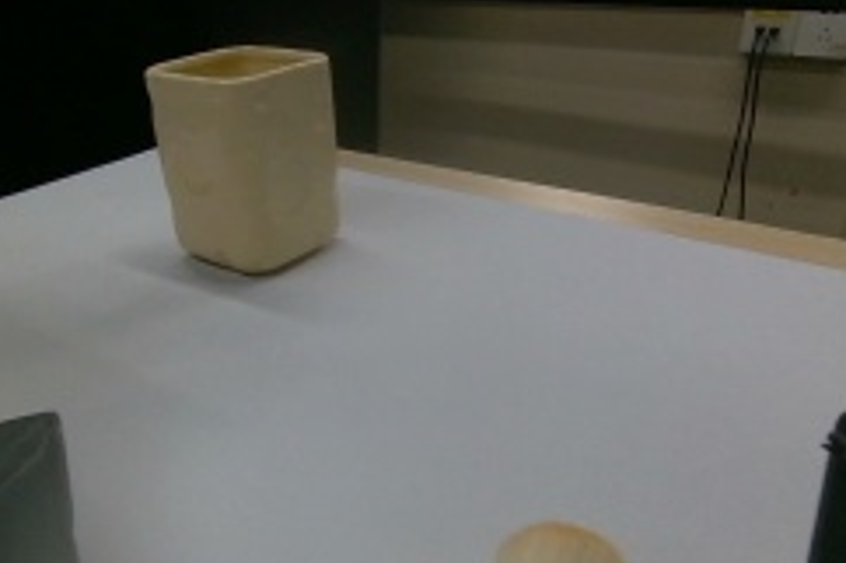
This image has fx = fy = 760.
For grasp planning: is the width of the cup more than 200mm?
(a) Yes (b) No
(b)
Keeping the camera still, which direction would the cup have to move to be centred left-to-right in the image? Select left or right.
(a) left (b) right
(b)
